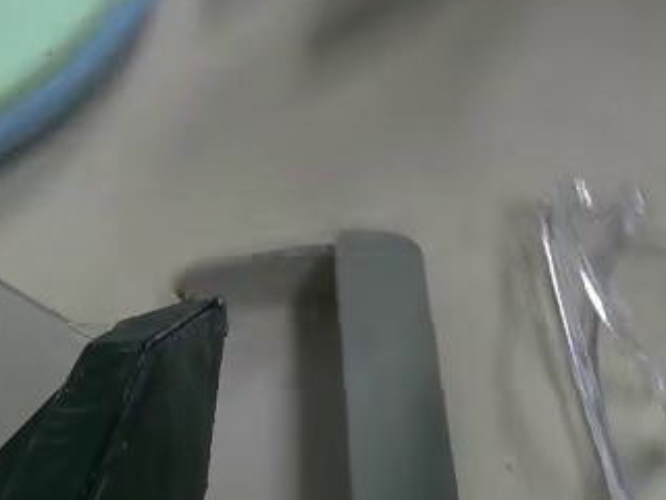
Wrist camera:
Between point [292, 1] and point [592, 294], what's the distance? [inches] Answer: Between point [292, 1] and point [592, 294], the distance is 4.9 inches.
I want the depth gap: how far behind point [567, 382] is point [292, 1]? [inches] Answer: From the viewpoint, point [292, 1] is farther than point [567, 382] by approximately 2.5 inches.
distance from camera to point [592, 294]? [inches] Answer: The depth of point [592, 294] is 7.4 inches.
